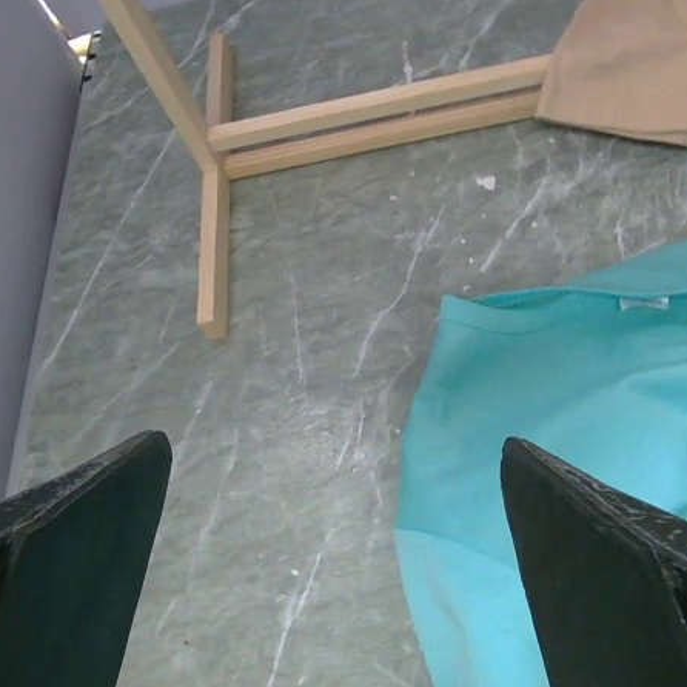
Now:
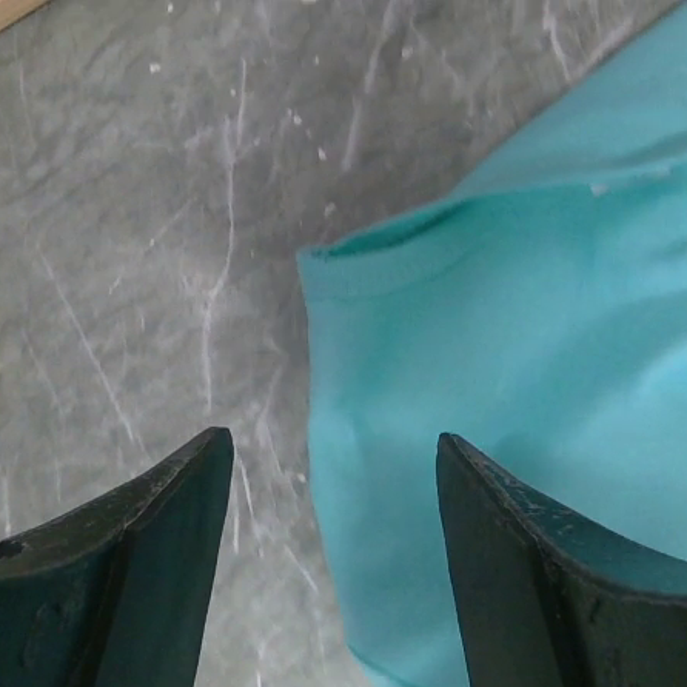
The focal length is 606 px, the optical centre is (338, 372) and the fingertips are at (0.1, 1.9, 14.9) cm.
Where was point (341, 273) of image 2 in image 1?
[469, 312]
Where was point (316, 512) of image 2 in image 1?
[402, 451]
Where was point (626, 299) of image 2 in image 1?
[626, 364]
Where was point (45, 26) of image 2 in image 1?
[342, 166]
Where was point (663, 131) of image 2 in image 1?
[666, 286]
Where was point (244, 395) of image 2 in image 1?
[379, 373]
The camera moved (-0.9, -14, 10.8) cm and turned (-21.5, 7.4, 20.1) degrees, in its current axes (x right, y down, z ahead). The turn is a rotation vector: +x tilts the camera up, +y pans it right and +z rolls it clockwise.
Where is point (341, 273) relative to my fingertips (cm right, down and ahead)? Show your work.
Same point in image 1: (469, 312)
Lens distortion: small
With the camera's turn undone = (469, 312) rotated by (21.5, -7.4, -20.1) degrees = (327, 35)
Disparity in y = 35 − 273 = -238 px
Pixels from centre = 35 − 372 = -337 px
Depth = (focal length × move down − pixels from centre × move ahead) ÷ disparity = (606 × (-14) − (-337) × 10.8) ÷ (-238) = (-8484 − (-3639.6)) ÷ (-238) = -4844.4 ÷ (-238) = 20.4 cm
Right of the camera = (x − centre x) × depth ÷ focal length = (341 − 338) × 20.4 ÷ 606 = 0.1 cm
Down from the camera = (y − centre y) × depth ÷ focal length = (273 − 372) × 20.4 ÷ 606 = -3.3 cm
From the fingertips = (right, down, depth) − fingertips = (0.1, -3.3, 20.4) − (0.1, 1.9, 14.9) = (0.0, -5.2, 5.5) cm
Between the fingers? no
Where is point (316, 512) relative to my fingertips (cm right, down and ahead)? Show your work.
Same point in image 1: (402, 451)
Lens distortion: small
With the camera's turn undone = (402, 451) rotated by (21.5, -7.4, -20.1) degrees = (308, 211)
Disparity in y = 211 − 512 = -301 px
Pixels from centre = 211 − 372 = -161 px
Depth = (focal length × move down − pixels from centre × move ahead) ÷ disparity = (606 × (-14) − (-161) × 10.8) ÷ (-301) = (-8484 − (-1738.8)) ÷ (-301) = -6745.2 ÷ (-301) = 22.4 cm
Right of the camera = (x − centre x) × depth ÷ focal length = (316 − 338) × 22.4 ÷ 606 = -0.8 cm
Down from the camera = (y − centre y) × depth ÷ focal length = (512 − 372) × 22.4 ÷ 606 = 5.2 cm
From the fingertips = (right, down, depth) − fingertips = (-0.8, 5.2, 22.4) − (0.1, 1.9, 14.9) = (-0.9, 3.3, 7.5) cm
Between the fingers? no
